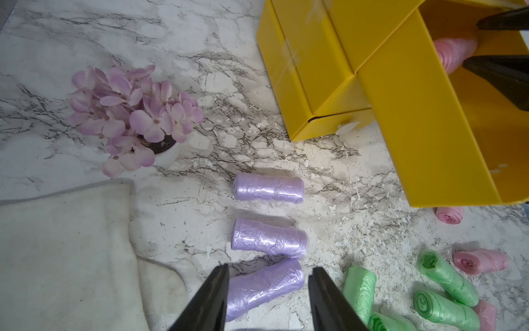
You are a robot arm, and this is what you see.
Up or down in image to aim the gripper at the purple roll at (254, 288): Down.
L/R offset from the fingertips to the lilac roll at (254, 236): Left: 1.6 centimeters.
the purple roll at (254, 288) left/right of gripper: Left.
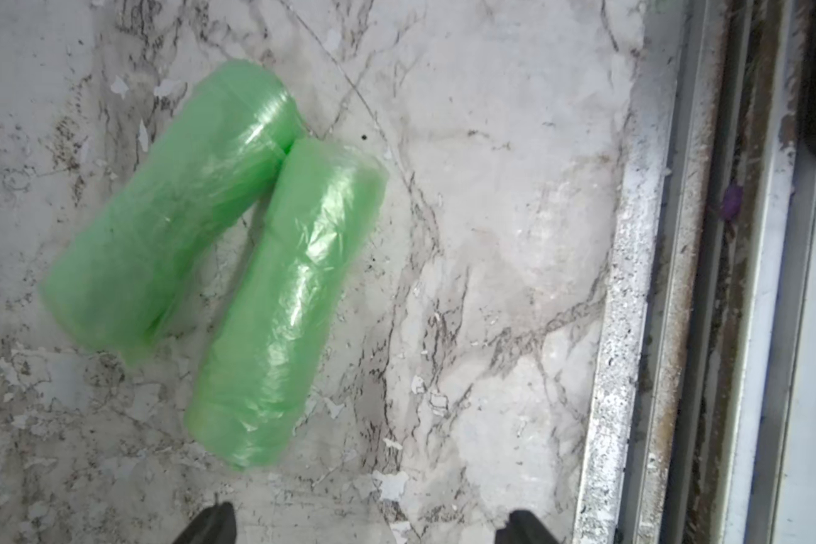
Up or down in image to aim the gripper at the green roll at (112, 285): Up.
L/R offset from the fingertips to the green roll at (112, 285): Left: 8.6 centimeters.
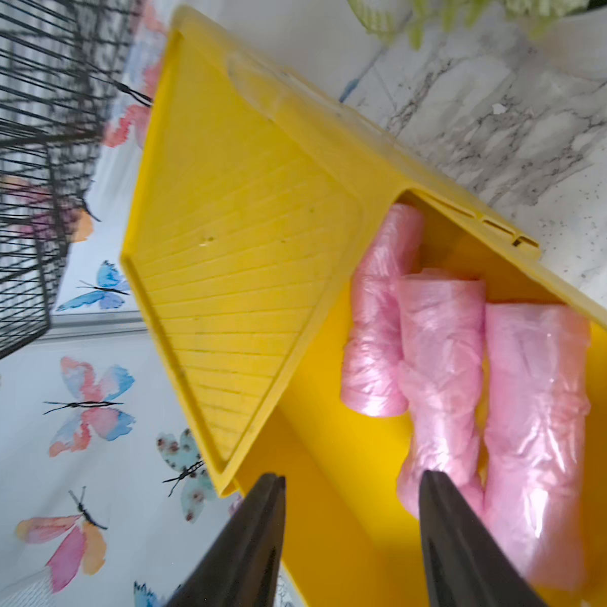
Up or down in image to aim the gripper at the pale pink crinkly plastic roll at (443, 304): Up.
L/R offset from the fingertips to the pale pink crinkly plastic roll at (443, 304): Right: 4.0 centimeters.
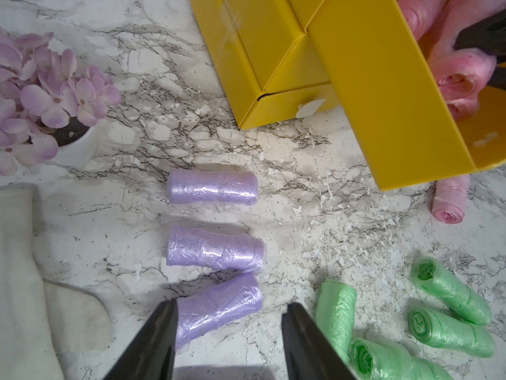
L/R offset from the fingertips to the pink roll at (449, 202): Right: 33.8 centimeters.
